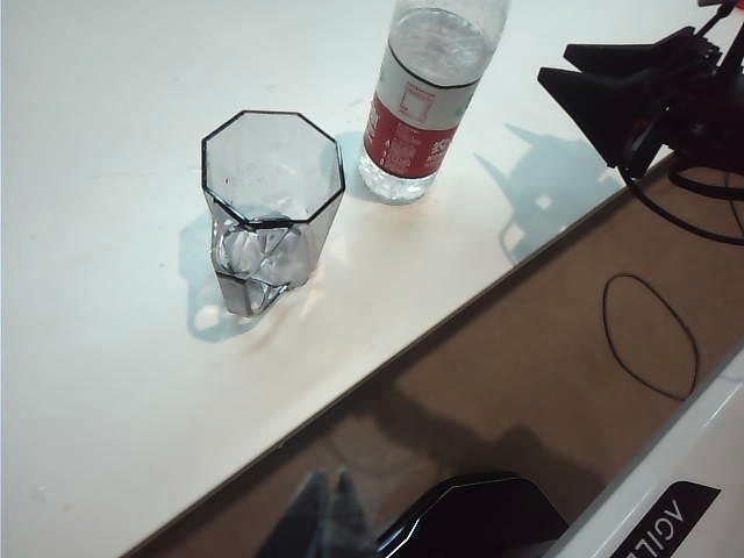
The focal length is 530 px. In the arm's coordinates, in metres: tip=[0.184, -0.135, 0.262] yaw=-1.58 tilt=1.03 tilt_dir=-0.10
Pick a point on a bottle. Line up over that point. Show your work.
Bottle: at (422, 104)
Spot straight below the gripper: (298, 554)
Offset right in the image ≈ 0.050 m
Offset up in the image ≈ 0.247 m
Image right, in the arm's axes = (cos(yaw), sin(yaw)) = (cos(-1.58), sin(-1.58)) = (-0.009, -1.000)
Image up, in the arm's axes = (-sin(yaw), cos(yaw)) = (1.000, -0.009)
Move = offset right × image right + offset up × image up = 0.050 × (-0.009, -1.000) + 0.247 × (1.000, -0.009) = (0.247, -0.052) m
New position = tip + move = (0.184, -0.135) + (0.247, -0.052) = (0.431, -0.187) m
Length of the move = √(0.247² + (-0.052)²) = 0.252 m
Lined up to begin with (within 0.02 m)? 0.252 ≥ 0.02, so no
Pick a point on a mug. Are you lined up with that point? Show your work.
Mug: at (270, 209)
Spot straight below the gripper: (298, 554)
Offset right in the image ≈ -0.044 m
Offset up in the image ≈ 0.230 m
Image right, in the arm's axes = (cos(yaw), sin(yaw)) = (cos(-1.58), sin(-1.58)) = (-0.009, -1.000)
Image up, in the arm's axes = (-sin(yaw), cos(yaw)) = (1.000, -0.009)
Move = offset right × image right + offset up × image up = -0.044 × (-0.009, -1.000) + 0.230 × (1.000, -0.009) = (0.230, 0.042) m
New position = tip + move = (0.184, -0.135) + (0.230, 0.042) = (0.414, -0.093) m
Length of the move = √(0.230² + 0.042²) = 0.234 m
Lined up (within 0.02 m)? 0.234 ≥ 0.02, so no
